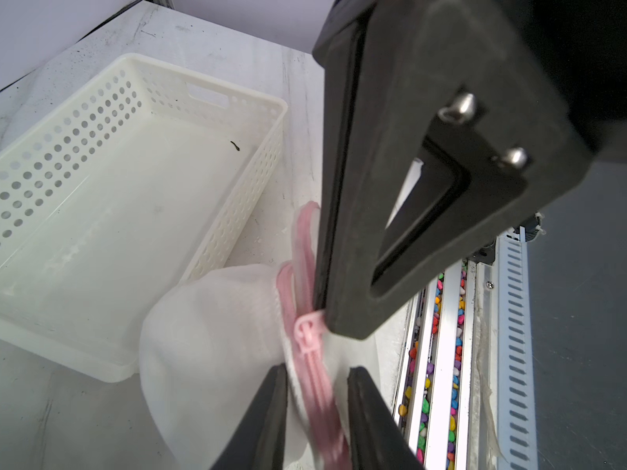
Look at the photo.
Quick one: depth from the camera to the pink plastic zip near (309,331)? 8.3 cm
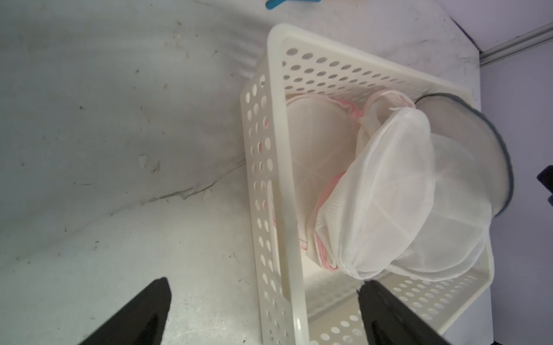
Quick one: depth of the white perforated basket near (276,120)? 13.0 cm
